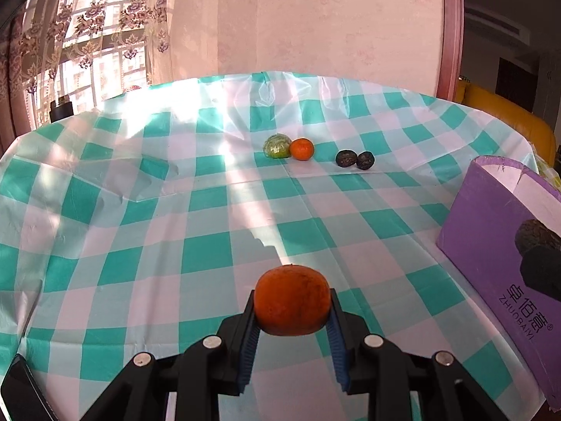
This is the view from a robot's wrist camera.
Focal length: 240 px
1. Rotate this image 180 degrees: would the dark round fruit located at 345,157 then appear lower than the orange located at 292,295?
Yes
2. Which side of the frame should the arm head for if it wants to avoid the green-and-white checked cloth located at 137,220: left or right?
Right
